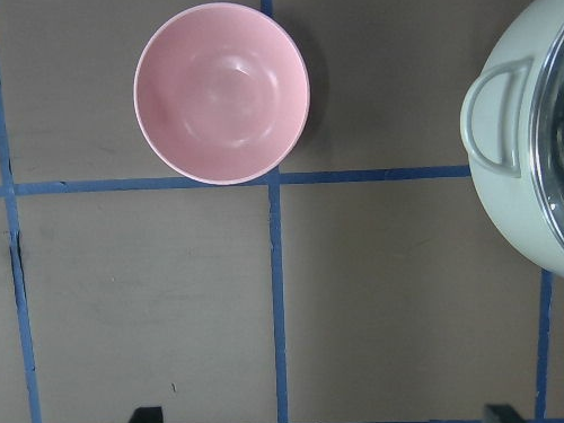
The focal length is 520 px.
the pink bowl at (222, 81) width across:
132 mm
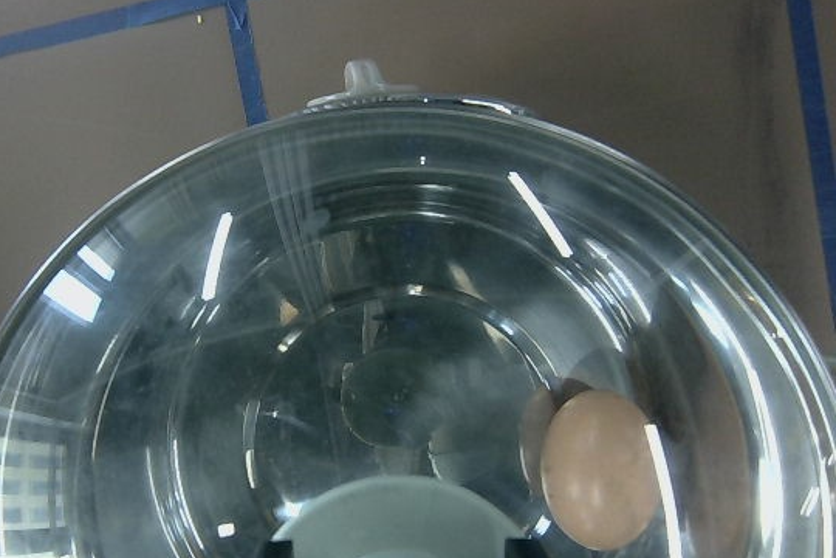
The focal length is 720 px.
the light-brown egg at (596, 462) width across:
39 mm
